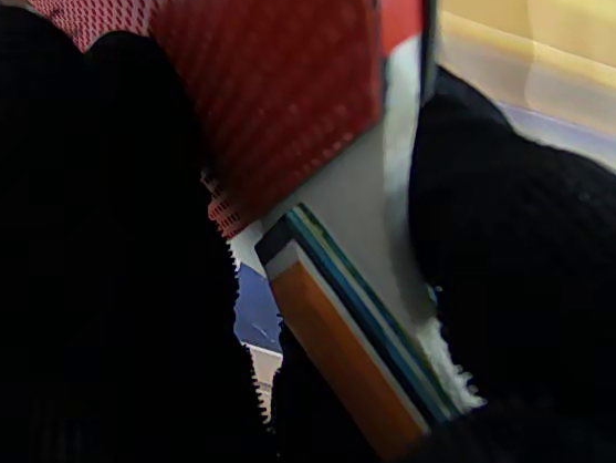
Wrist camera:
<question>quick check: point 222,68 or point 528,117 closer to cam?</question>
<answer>Point 222,68.</answer>
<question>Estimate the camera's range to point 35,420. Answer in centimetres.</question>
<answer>6.3 cm.</answer>
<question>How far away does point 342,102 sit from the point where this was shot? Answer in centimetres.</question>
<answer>7.4 cm.</answer>
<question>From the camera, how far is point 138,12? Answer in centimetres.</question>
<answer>9.8 cm.</answer>
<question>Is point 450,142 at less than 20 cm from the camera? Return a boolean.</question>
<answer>True</answer>
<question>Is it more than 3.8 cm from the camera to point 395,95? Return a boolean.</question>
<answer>True</answer>
